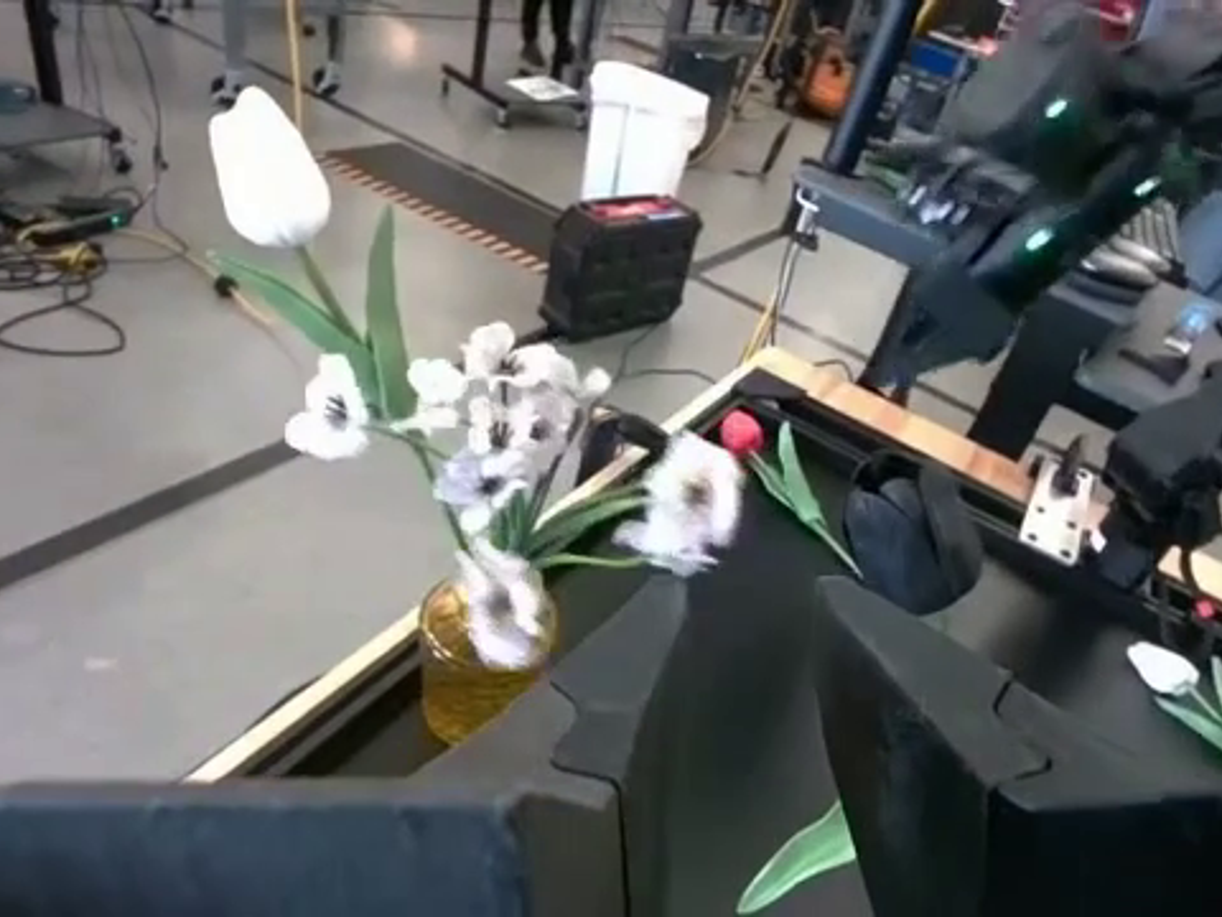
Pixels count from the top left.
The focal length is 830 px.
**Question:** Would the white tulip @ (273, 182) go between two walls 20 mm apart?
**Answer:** Nope

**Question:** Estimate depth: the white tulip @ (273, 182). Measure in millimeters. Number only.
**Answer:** 270

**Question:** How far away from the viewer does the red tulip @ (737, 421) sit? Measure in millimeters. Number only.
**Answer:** 754

